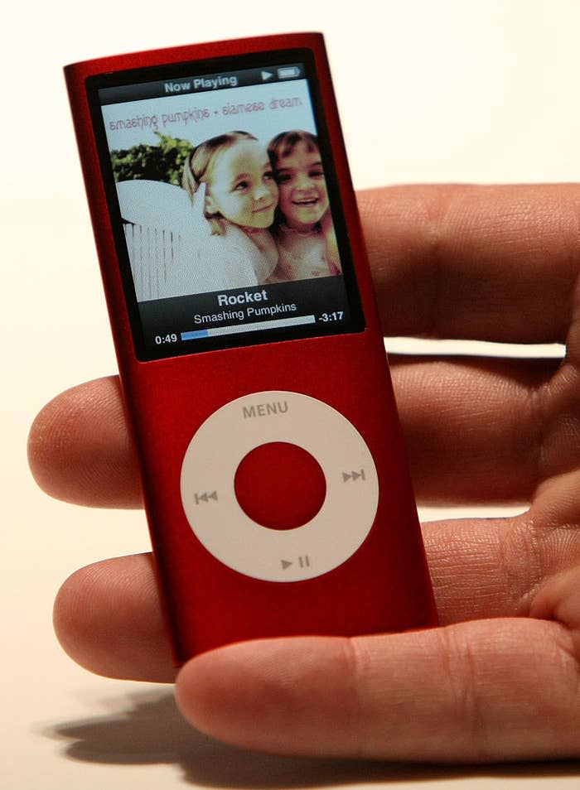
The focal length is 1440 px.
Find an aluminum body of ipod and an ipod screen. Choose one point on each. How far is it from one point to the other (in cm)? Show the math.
Aluminum body of ipod: pixel (249, 341), depth ≈ 21.5 cm
Ipod screen: pixel (224, 204), depth ≈ 22.1 cm
Difference across the image ≈ 2.2 cm
Depth difference = 22.1 - 21.5 = 0.6 cm
Total distance = √(difference across the image² + depth difference²) = √(2.2² + 0.6²) = 2.3 cm
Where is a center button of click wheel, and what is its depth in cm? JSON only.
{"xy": [280, 485], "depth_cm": 20.8}
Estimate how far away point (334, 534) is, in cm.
20.5
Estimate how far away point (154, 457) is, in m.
0.21
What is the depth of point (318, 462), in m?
0.21
